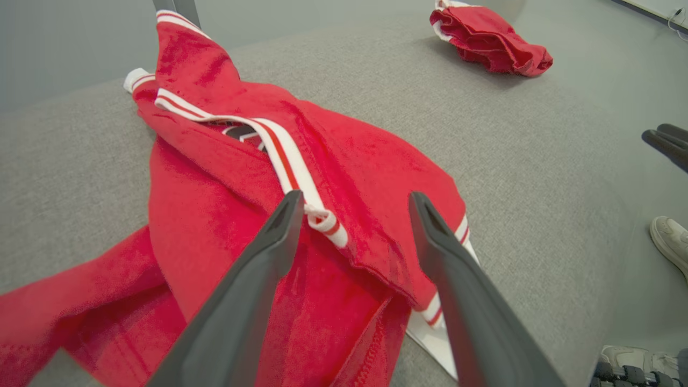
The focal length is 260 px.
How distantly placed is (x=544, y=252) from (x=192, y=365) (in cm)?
24.1

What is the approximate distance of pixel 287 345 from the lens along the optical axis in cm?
11.8

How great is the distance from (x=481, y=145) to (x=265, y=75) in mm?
235

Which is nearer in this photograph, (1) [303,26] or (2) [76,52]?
(2) [76,52]

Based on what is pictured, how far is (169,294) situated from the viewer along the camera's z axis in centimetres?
13.5

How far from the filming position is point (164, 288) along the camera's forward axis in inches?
5.33

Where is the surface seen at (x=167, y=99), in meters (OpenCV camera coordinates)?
(-0.116, -0.057, 0.170)

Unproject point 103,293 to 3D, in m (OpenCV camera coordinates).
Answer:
(-0.100, 0.045, 0.105)

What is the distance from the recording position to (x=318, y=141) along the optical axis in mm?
156

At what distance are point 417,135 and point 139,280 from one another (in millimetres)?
229

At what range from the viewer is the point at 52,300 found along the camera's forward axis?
0.10 m

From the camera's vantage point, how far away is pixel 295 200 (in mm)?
97

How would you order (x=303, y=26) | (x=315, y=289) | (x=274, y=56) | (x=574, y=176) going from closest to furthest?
1. (x=315, y=289)
2. (x=574, y=176)
3. (x=274, y=56)
4. (x=303, y=26)

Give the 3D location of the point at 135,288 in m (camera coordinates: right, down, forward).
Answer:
(-0.095, 0.047, 0.116)

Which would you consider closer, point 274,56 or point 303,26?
point 274,56

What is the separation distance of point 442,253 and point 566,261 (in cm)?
20.0

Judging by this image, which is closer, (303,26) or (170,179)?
(170,179)

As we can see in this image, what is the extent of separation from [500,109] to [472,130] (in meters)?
0.07

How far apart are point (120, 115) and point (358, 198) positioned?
22.7 centimetres

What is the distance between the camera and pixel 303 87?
27.2 cm

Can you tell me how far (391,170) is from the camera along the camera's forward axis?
16.4cm

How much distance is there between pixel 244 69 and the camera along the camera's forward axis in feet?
0.95

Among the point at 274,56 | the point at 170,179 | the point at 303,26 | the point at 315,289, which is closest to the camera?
the point at 315,289
